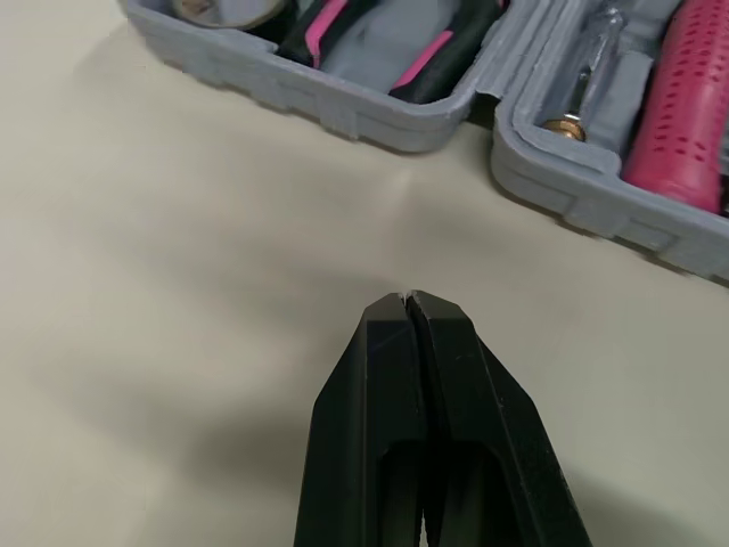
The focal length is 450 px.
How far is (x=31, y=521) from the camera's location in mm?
93

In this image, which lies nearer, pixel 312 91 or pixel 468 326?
pixel 468 326

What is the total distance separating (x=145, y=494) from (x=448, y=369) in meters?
0.076

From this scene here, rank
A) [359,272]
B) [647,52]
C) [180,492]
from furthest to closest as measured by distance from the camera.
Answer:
[647,52], [359,272], [180,492]

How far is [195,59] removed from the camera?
5.64 inches

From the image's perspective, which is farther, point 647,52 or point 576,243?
point 647,52

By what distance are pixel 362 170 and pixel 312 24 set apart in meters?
0.054

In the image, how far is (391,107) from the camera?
0.400ft

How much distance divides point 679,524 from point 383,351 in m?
0.077

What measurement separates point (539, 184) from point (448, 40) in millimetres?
57

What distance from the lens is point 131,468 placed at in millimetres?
98

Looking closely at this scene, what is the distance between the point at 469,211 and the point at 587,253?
3.3 cm

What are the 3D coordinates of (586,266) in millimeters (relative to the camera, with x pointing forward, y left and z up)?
(119, -57, 2)

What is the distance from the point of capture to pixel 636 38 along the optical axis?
0.486 ft

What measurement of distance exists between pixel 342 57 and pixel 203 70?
46 millimetres

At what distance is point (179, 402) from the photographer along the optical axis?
104mm

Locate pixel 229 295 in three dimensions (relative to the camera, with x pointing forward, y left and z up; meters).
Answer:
(0.116, 0.037, -0.006)

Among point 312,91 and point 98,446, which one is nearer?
point 98,446

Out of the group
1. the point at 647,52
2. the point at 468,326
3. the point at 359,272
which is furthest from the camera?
the point at 647,52

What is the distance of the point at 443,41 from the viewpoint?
0.138 metres

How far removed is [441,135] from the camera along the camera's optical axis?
0.130 metres

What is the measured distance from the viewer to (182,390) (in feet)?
0.345

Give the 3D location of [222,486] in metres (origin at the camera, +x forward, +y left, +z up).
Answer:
(0.096, 0.032, -0.046)
